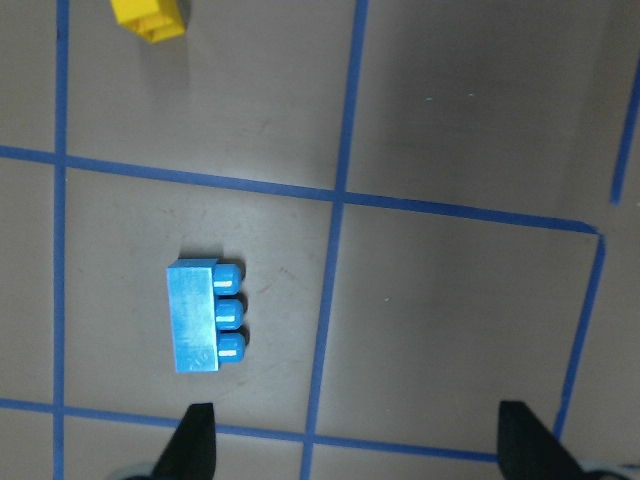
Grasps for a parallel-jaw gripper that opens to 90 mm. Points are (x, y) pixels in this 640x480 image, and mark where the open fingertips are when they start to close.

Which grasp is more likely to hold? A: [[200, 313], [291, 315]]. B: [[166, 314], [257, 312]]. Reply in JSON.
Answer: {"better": "B", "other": "finger_hits_object"}

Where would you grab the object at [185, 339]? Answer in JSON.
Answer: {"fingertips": [[167, 311], [256, 309]]}

